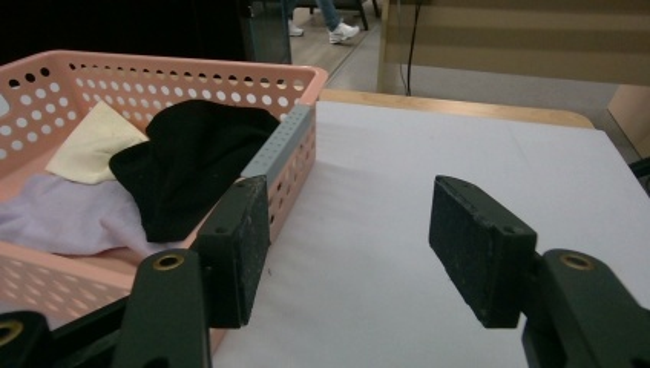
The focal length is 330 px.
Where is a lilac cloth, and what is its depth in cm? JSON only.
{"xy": [68, 218], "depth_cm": 24.5}
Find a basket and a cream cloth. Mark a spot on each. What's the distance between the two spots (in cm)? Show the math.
Basket: pixel (55, 83), depth ~ 32.7 cm
Cream cloth: pixel (105, 134), depth ~ 31.0 cm
Gap in the image plane ~ 8.0 cm
Depth gap = 32.7 - 31.0 = 1.7 cm
Distance = sqrt(gap in the image plane**2 + depth gap**2) = sqrt(8.0**2 + 1.7**2) = 8.2 cm
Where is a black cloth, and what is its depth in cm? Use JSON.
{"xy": [177, 170], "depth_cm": 23.2}
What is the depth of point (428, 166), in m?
0.29
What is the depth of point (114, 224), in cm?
22.9
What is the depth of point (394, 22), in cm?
130.7
